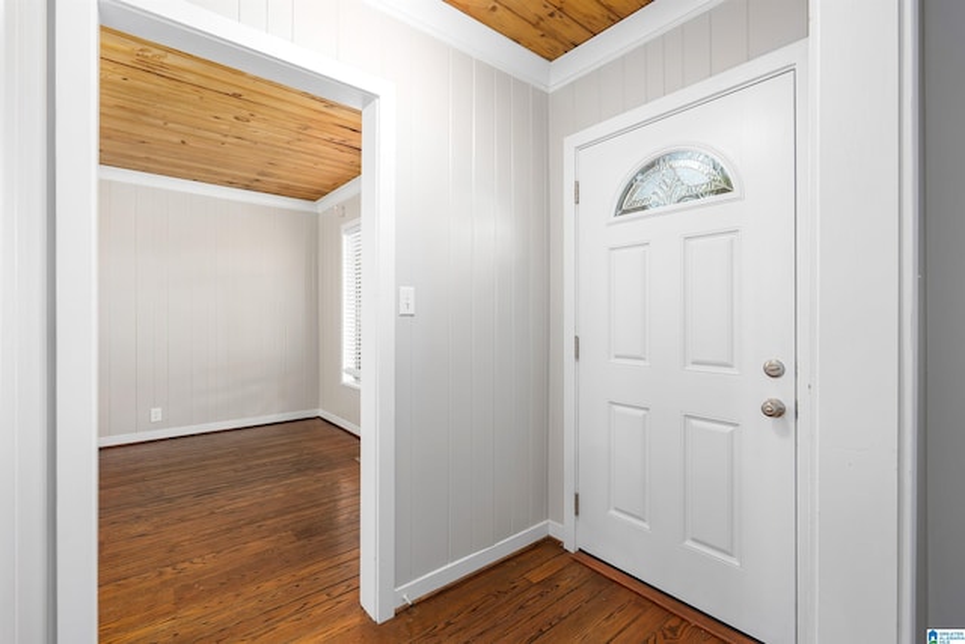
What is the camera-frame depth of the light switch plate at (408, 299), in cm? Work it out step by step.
Edge pixels: (407, 285), (407, 316)
True size across the view ≈ 12.5 cm
Size in pixels = 316 - 285 = 31 px
Focal length ≈ 440 px
Distance = focal length · true size / size in pixels = 440 · 12.5 / 31 = 177.4 cm
